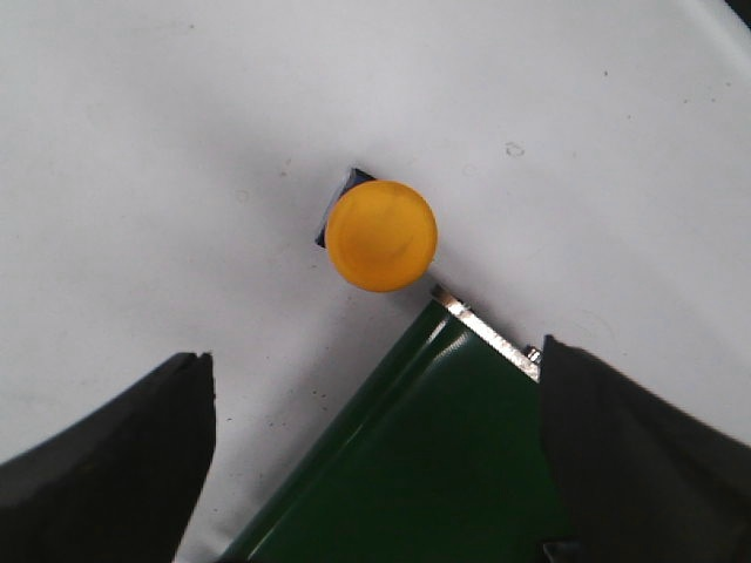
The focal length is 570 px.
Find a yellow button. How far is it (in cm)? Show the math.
Location: (380, 235)
Edges: (324, 215), (434, 255)
Span in the image = sqrt((434 - 324)^2 + (255 - 215)^2) = 117 px
True span: about 4.0 cm
Distance = focal length * true span / span in the image = 570 * 4.0 / 117 = 19.5 cm
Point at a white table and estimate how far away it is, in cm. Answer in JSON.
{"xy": [141, 141], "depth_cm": 24.7}
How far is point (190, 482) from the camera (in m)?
0.101
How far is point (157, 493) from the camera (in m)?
0.089
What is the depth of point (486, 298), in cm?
28.0
